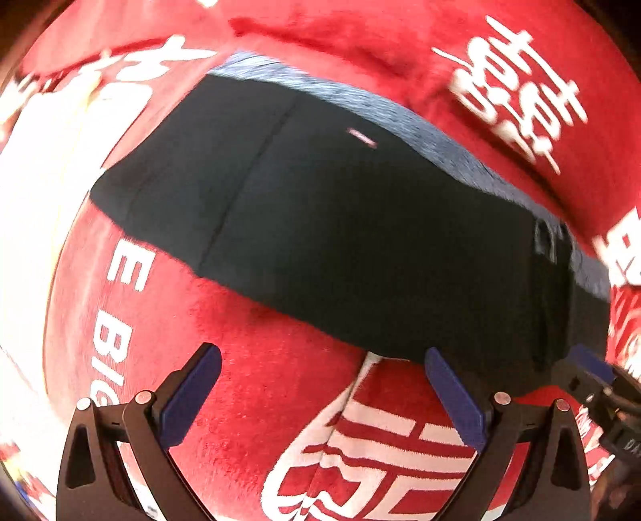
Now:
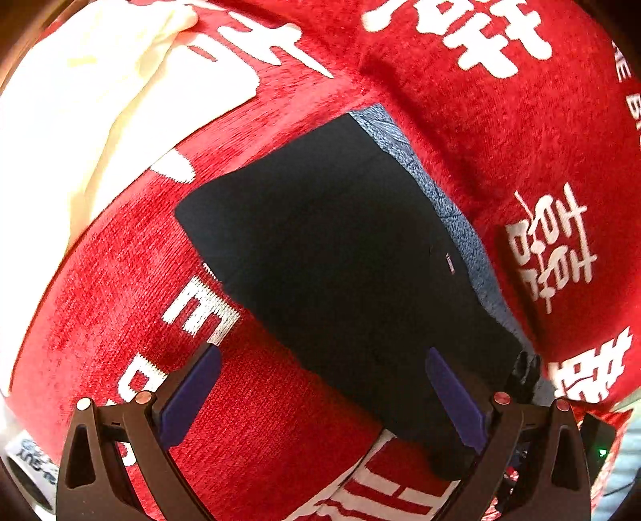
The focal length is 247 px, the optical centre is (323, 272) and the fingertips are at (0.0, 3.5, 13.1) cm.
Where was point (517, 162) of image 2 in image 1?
[405, 18]
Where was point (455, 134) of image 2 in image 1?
[331, 30]
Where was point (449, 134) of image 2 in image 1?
[328, 34]
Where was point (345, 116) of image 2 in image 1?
[206, 76]
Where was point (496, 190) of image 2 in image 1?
[406, 56]
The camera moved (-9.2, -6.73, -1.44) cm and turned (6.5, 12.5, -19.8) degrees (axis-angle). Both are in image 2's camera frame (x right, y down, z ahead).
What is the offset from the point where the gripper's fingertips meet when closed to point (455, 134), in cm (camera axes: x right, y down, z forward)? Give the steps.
In image 1: (331, 30)
Lens distortion: significant, but it mostly cancels in the depth
Corrected for the turn = (331, 30) rotated by (-6.5, -12.5, 19.8) degrees = (348, 89)
Disparity in x = 348 − 455 = -107 px
Pixels from centre = 348 − 323 = 25 px
Depth = (focal length × move right − pixels from centre × move ahead) / disparity = (247 × (-9.2) − 25 × (-1.44)) / (-107) = (-2272.4 − (-36)) / (-107) = -2236.4 / (-107) = 20.9 cm
Right of the camera ≈ 14.4 cm
Down from the camera ≈ -15.0 cm
Offset = (right, down, depth) − fingertips = (14.4, -15.0, 20.9) − (0.0, 3.5, 13.1) = (14.4, -18.5, 7.8) cm
If I closed now, would that point be between the fingertips? no
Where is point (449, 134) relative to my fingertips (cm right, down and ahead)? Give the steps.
In image 1: (328, 34)
Lens distortion: significant, but it mostly cancels in the depth
Corrected for the turn = (328, 34) rotated by (-6.5, -12.5, 19.8) degrees = (345, 90)
Disparity in x = 345 − 449 = -104 px
Pixels from centre = 345 − 323 = 22 px
Depth = (focal length × move right − pixels from centre × move ahead) / disparity = (247 × (-9.2) − 22 × (-1.44)) / (-104) = (-2272.4 − (-31.68)) / (-104) = -2240.72 / (-104) = 21.5 cm
Right of the camera ≈ 13.9 cm
Down from the camera ≈ -15.1 cm
Offset = (right, down, depth) − fingertips = (13.9, -15.1, 21.5) − (0.0, 3.5, 13.1) = (13.9, -18.6, 8.4) cm
If I closed now, would that point be between the fingertips? no
